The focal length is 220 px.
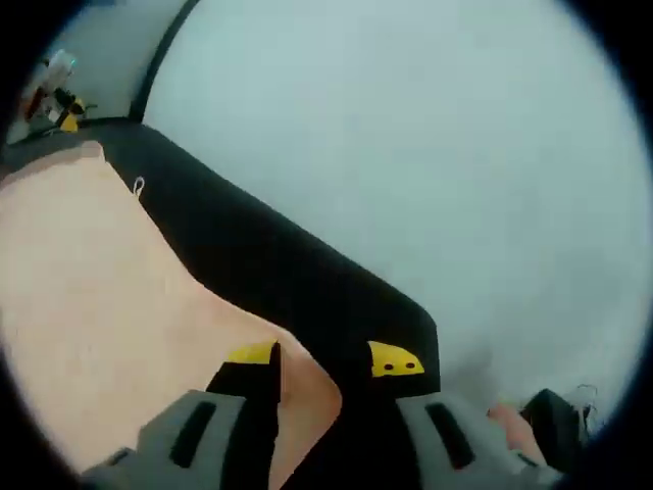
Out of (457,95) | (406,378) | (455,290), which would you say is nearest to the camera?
(406,378)

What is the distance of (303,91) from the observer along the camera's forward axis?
338mm

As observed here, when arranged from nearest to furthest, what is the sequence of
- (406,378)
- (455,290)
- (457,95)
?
(406,378) → (457,95) → (455,290)

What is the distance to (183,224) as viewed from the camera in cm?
27.1

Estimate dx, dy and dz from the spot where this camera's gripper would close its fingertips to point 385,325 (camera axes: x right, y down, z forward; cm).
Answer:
(7.4, 6.2, 16.0)

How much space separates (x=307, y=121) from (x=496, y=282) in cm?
45.9

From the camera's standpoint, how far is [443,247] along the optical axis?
0.329m

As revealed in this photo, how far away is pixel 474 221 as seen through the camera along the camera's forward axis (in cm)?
29.2

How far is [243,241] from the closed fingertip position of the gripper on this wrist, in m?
0.237

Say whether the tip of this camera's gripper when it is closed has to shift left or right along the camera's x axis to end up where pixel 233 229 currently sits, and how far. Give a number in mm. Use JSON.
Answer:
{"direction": "left", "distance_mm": 160}

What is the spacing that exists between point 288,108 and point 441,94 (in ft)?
0.935

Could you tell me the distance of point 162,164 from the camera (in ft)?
1.240

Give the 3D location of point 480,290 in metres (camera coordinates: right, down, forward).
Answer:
(0.285, 0.086, 0.317)

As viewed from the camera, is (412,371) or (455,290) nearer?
(412,371)

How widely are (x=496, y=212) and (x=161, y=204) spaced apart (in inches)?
21.69

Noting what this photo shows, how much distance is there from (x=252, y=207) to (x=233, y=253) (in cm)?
16.2

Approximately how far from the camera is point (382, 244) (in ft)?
1.226

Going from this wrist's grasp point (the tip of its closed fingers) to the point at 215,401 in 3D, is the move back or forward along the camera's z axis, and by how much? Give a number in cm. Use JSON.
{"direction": "back", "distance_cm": 7.6}

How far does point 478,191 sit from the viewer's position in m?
0.276

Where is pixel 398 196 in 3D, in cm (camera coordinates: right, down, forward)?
(12.0, -7.8, 33.6)

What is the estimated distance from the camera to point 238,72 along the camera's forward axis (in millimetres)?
373

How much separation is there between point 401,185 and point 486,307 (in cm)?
28.8

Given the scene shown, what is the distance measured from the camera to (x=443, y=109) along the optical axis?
0.257 m

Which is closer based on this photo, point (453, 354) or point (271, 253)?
point (271, 253)

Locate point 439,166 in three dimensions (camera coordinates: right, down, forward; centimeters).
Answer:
(18.0, -12.2, 29.3)

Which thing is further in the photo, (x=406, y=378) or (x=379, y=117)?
(x=379, y=117)

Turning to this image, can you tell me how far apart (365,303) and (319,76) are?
0.414 meters
